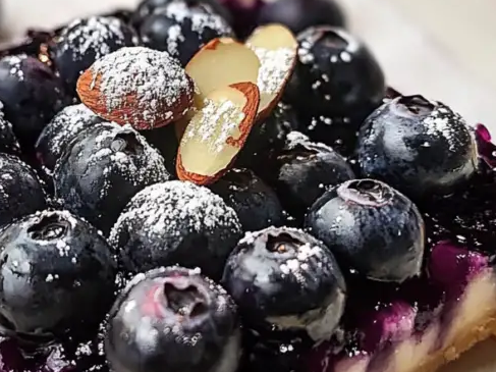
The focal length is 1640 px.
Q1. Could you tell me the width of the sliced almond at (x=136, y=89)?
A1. 1.1 cm

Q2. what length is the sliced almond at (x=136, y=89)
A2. 1.6 cm

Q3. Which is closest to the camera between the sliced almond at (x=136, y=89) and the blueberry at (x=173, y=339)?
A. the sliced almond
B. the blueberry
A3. B

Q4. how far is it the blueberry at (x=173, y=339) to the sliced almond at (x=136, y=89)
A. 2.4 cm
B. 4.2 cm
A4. B

